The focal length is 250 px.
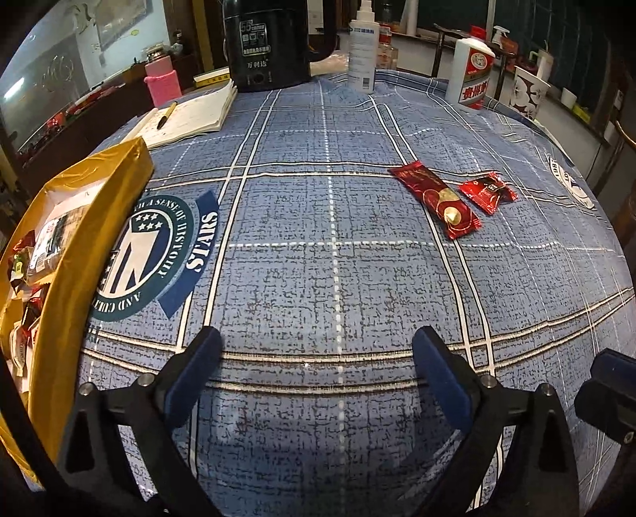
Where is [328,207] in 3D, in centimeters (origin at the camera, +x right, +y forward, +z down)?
(0.9, 16.6, -3.8)

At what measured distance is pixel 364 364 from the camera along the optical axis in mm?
108

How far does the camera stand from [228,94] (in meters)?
0.294

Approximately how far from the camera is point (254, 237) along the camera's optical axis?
0.152 metres

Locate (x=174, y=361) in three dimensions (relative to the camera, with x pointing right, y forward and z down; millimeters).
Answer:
(-54, 77, 38)

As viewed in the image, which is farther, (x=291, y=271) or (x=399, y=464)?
(x=291, y=271)

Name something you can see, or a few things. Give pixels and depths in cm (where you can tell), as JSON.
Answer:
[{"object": "black kettle", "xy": [266, 40]}, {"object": "white spray bottle", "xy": [363, 48]}, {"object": "pen", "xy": [166, 116], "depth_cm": 29.7}, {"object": "paper cup", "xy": [530, 90]}, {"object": "gold box", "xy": [83, 225]}]

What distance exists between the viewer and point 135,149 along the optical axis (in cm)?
16.7

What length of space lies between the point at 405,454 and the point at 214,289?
0.133 m

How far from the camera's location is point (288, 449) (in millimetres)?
85

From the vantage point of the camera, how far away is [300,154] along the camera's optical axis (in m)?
0.206

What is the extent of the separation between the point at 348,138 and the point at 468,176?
0.419ft

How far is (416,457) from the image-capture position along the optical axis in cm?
7.9

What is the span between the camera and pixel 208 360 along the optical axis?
0.310ft

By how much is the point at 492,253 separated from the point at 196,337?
0.192m

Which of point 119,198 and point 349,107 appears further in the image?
point 349,107

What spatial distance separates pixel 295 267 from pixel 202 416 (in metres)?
0.096

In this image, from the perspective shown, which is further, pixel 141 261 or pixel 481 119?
pixel 481 119
